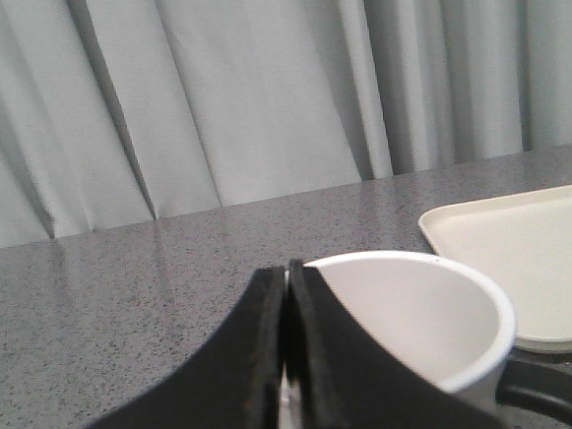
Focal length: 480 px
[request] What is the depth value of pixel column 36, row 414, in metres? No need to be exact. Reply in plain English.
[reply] From the lens, pixel column 36, row 414 is about 0.29 metres away.
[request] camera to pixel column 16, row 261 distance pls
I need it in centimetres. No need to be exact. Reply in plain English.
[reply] Pixel column 16, row 261 lies at roughly 59 centimetres from the camera.
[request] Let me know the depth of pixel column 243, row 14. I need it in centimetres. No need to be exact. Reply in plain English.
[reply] From the lens, pixel column 243, row 14 is about 57 centimetres away.
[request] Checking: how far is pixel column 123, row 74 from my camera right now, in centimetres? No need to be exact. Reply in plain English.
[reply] The distance between the lens and pixel column 123, row 74 is 57 centimetres.
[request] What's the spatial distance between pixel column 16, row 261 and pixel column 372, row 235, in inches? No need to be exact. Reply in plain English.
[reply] Pixel column 372, row 235 lies at a distance from pixel column 16, row 261 of about 17 inches.
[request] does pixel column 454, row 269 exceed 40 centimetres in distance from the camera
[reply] No
